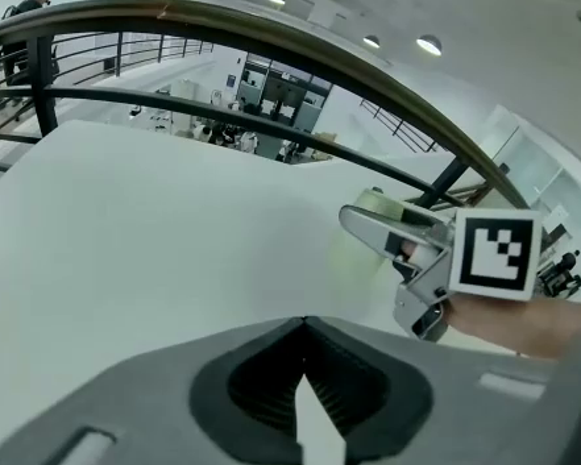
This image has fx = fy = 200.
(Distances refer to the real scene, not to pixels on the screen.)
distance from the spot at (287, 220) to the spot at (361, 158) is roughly 0.397 meters
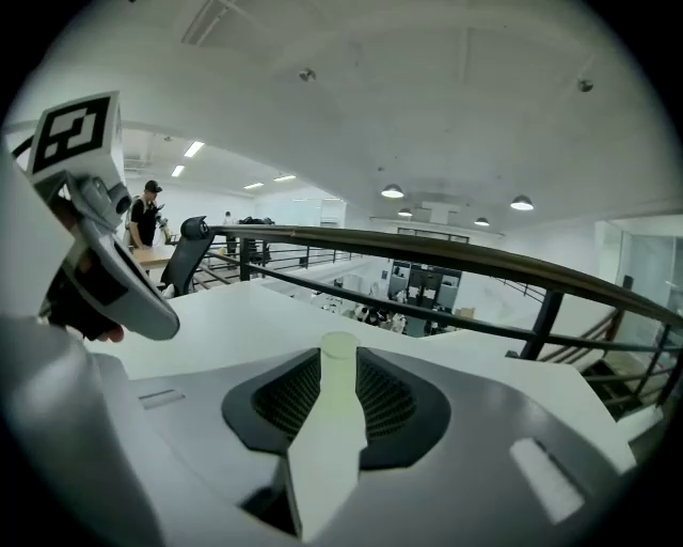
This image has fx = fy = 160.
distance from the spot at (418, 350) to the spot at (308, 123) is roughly 3.449 meters
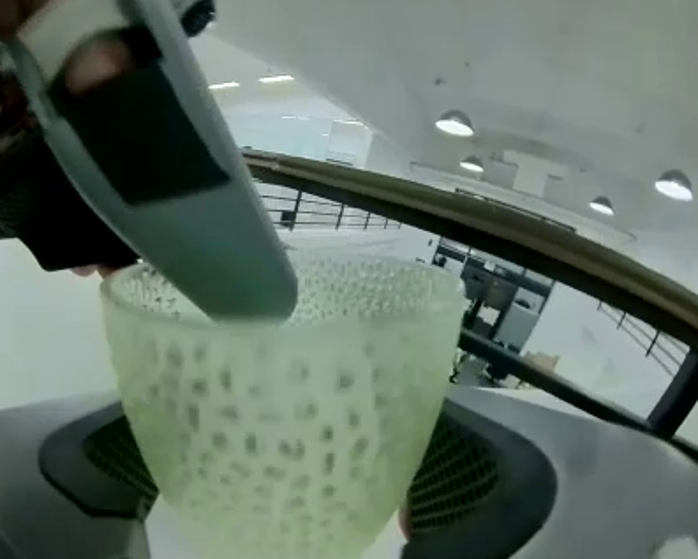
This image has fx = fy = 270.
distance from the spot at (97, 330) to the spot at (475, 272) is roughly 7.522 meters
